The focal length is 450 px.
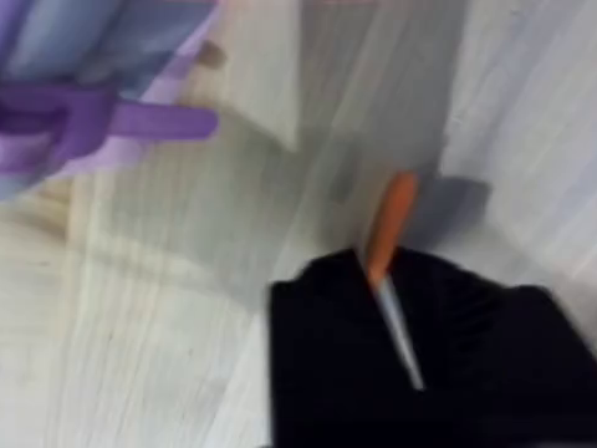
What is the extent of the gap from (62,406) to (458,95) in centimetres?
25.2

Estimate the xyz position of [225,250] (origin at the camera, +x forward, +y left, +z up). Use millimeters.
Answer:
(201, 33, -12)

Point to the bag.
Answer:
(0, 101)

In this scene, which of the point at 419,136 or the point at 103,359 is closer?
the point at 419,136

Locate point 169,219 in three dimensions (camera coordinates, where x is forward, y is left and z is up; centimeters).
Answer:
(19.0, 5.5, 0.2)

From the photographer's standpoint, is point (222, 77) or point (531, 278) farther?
point (531, 278)

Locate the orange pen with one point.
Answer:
[391,224]

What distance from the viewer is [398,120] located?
177 millimetres

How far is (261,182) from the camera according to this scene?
0.607 feet

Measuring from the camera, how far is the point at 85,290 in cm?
20.5

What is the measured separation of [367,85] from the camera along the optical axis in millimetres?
169

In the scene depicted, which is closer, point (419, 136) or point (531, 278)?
point (419, 136)

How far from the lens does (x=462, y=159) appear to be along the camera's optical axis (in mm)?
189

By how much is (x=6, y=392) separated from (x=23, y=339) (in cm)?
4.3

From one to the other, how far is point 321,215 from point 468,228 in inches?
2.61

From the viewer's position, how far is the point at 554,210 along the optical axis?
206 millimetres

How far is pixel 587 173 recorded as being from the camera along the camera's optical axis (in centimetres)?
19.8

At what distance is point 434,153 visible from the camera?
0.19 meters

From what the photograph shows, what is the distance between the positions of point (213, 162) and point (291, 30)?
57 mm
